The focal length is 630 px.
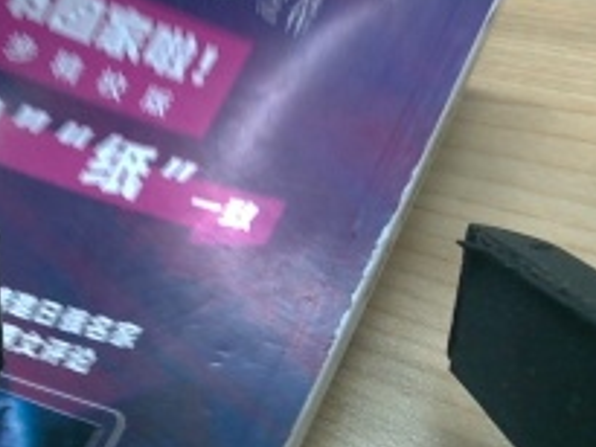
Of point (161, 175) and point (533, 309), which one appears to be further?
point (161, 175)

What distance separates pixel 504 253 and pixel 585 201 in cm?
6.5

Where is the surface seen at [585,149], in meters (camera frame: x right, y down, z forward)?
(0.061, -0.016, 0.151)

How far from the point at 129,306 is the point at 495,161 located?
0.285 ft

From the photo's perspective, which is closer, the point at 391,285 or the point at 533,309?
the point at 533,309

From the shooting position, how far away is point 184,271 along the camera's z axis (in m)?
0.127

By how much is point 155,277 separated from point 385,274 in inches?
1.87

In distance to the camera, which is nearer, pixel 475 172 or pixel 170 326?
pixel 170 326

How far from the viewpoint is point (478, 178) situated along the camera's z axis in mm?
149

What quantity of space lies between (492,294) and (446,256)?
51 millimetres

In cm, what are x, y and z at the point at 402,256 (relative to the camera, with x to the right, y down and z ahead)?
(2.1, 0.7, 13.9)

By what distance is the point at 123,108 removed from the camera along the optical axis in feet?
0.418

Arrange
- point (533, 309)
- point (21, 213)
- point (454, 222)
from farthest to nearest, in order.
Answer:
point (454, 222)
point (21, 213)
point (533, 309)

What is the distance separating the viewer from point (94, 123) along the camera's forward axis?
0.412 feet

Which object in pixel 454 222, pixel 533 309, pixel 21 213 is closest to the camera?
pixel 533 309

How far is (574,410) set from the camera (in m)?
0.076

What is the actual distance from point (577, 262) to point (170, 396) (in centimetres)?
7.3

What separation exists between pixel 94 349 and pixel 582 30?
142 millimetres

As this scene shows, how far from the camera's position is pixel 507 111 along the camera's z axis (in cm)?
16.0

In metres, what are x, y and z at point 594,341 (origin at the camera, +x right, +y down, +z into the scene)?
(0.030, 0.012, 0.073)

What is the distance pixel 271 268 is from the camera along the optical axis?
0.426 ft

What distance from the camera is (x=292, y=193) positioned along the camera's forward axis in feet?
0.440

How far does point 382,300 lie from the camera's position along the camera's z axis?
133mm
